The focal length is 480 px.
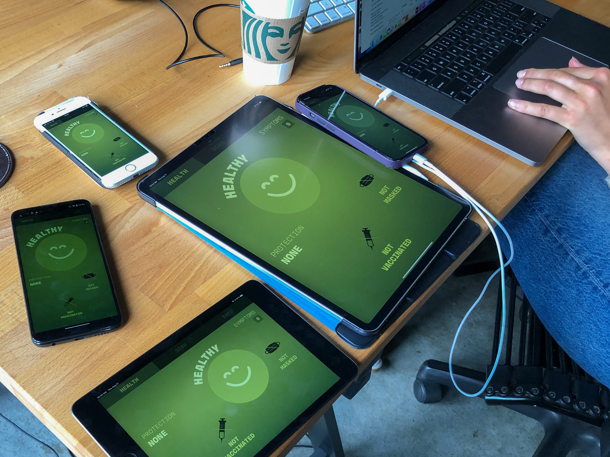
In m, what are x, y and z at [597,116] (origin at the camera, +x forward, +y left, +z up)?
(0.73, -0.46, 0.18)

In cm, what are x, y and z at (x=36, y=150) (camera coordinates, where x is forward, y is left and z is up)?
(65, 36, 10)

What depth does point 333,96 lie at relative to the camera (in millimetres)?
712

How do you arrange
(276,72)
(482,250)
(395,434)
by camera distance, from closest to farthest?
(276,72) < (395,434) < (482,250)

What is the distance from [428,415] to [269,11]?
1136 mm

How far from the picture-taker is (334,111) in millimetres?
687

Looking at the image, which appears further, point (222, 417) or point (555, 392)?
point (555, 392)

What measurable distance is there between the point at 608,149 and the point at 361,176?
425 millimetres

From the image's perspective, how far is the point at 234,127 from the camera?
2.14ft

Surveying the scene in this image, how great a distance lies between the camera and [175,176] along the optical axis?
0.59 metres

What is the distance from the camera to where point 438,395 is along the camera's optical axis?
130 centimetres

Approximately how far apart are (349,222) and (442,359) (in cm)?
99

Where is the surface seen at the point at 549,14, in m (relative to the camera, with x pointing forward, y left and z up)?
(0.91, -0.47, 0.41)

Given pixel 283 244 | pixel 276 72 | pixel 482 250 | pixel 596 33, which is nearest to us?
pixel 283 244

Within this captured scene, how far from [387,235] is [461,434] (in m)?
0.99

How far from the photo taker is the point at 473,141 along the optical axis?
0.71 metres

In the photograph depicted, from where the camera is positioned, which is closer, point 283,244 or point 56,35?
point 283,244

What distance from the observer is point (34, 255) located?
1.77ft

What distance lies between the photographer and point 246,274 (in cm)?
56

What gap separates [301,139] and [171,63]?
0.92ft

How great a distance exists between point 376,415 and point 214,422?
3.19 feet

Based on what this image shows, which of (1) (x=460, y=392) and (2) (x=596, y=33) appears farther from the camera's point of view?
(1) (x=460, y=392)

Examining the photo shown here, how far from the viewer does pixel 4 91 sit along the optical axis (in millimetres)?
696
